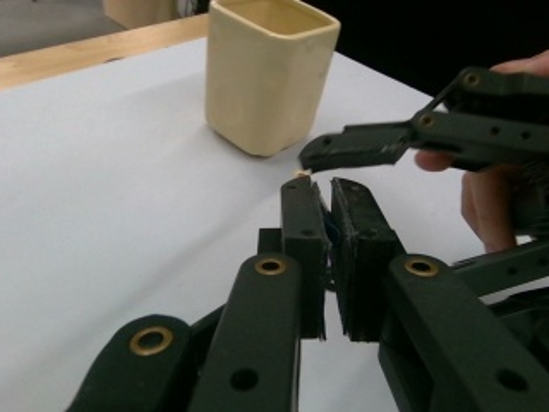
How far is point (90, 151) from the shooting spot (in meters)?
0.306

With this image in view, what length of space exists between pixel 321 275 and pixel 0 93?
38.4 cm

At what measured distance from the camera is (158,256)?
24.7 cm

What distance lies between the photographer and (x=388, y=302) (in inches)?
3.12

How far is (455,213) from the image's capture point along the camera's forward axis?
324mm

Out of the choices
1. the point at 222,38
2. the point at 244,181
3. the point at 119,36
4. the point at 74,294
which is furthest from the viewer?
the point at 119,36

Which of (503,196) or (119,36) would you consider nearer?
(503,196)

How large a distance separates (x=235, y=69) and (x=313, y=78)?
62mm

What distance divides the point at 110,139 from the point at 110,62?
141 millimetres

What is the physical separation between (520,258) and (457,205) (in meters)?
0.223

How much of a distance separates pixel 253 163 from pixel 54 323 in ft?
0.619

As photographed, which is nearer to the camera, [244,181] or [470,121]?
[470,121]

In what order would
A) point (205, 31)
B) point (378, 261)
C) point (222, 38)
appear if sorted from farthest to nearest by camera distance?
point (205, 31) > point (222, 38) > point (378, 261)

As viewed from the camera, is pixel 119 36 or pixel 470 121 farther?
pixel 119 36

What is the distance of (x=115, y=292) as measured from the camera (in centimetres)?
22.4

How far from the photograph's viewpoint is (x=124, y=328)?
0.062 meters

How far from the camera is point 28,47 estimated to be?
1.736 meters

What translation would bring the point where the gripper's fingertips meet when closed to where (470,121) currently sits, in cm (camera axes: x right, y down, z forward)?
(5.9, -3.3, 2.3)

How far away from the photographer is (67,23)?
6.474ft

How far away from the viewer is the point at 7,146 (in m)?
0.295

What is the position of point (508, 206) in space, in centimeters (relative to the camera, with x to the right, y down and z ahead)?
(10.7, 0.0, 16.6)

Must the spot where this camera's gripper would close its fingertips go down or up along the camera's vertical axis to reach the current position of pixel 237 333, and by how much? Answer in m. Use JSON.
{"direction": "down", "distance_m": 0.018}

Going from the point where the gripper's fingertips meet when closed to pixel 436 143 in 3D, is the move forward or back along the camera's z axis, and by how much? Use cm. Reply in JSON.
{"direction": "forward", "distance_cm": 3.2}

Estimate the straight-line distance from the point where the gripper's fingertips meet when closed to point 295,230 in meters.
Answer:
0.028

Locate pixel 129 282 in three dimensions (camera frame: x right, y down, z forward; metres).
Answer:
(-0.089, 0.047, 0.230)

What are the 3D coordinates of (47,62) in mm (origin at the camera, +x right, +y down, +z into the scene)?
(-258, -163, 428)

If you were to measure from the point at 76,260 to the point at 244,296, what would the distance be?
207 mm
